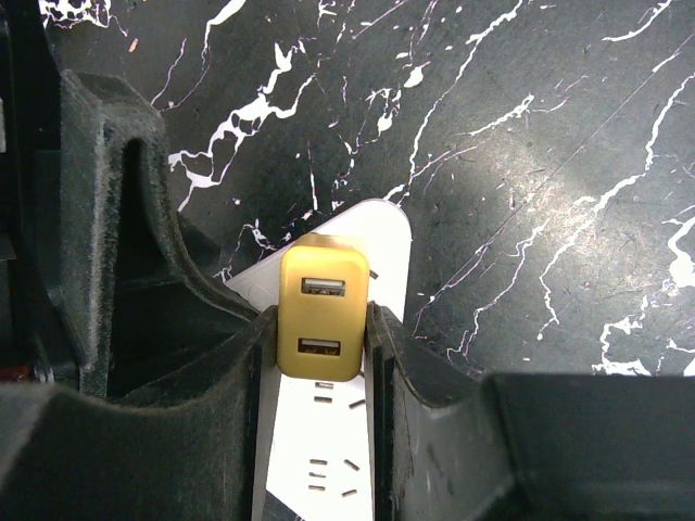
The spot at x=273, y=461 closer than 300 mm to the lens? Yep
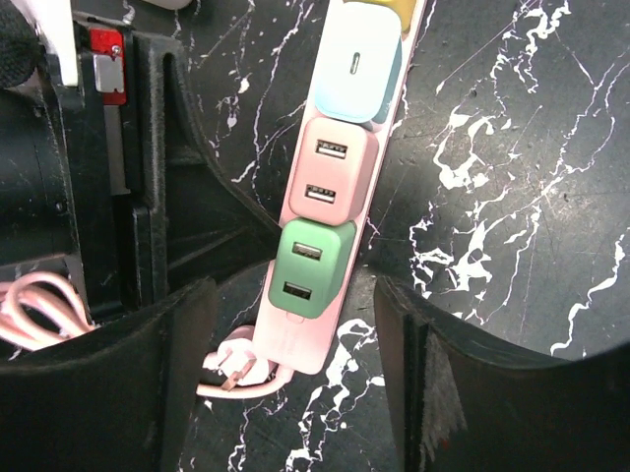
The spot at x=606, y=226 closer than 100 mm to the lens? Nope
